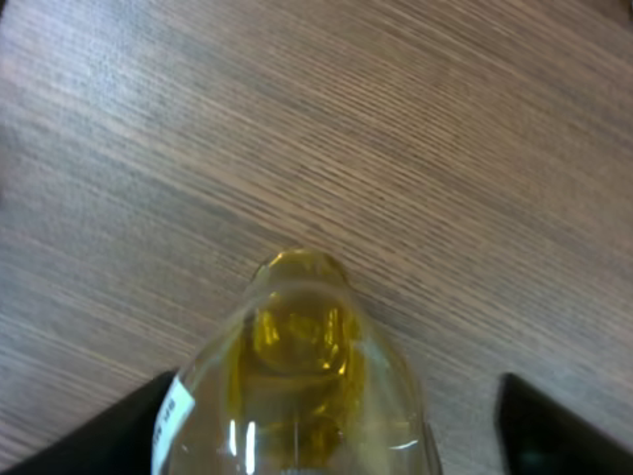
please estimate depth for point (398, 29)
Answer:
approximately 185 millimetres
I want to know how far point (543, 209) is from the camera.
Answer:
approximately 191 millimetres
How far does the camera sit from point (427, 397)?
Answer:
approximately 194 millimetres
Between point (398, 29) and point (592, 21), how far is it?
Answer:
approximately 91 millimetres
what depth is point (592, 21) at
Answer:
approximately 187 millimetres
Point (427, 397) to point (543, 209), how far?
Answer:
approximately 102 millimetres
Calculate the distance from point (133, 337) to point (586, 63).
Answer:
approximately 237 millimetres
